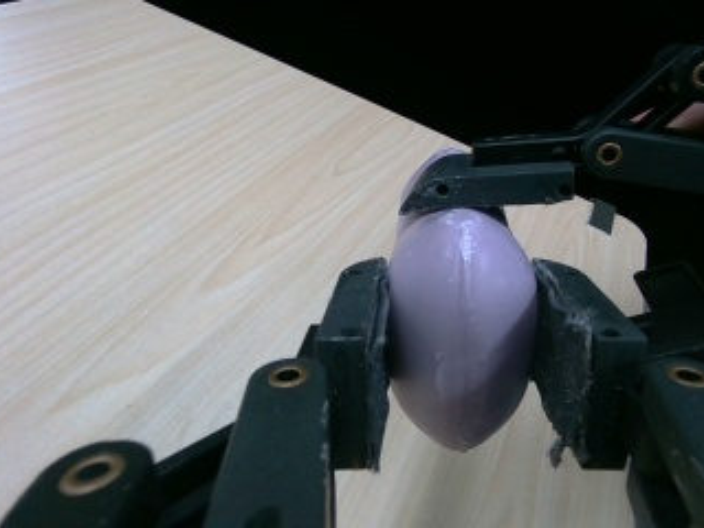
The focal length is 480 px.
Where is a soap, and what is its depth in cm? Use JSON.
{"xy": [460, 298], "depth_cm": 8.3}
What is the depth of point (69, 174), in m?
0.304
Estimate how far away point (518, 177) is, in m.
0.105
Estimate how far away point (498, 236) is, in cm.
9.3
